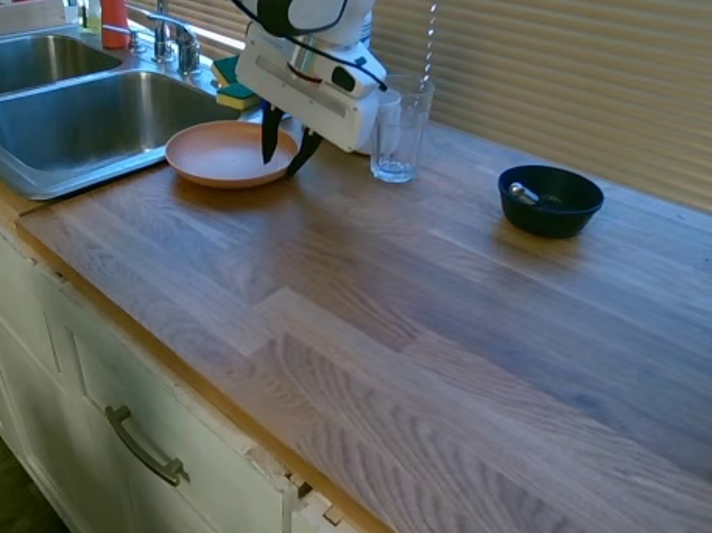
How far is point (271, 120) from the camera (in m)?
0.820
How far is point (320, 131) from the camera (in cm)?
77.2
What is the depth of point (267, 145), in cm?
84.4
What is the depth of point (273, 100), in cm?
79.5
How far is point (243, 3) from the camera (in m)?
0.620
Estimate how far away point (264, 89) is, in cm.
79.5
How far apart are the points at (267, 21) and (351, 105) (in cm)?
15.8
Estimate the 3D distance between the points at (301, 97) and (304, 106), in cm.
1.2
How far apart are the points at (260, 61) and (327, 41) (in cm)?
12.3
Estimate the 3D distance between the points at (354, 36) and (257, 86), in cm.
15.7
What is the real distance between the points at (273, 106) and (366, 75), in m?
0.150
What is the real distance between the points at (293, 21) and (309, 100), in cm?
16.0
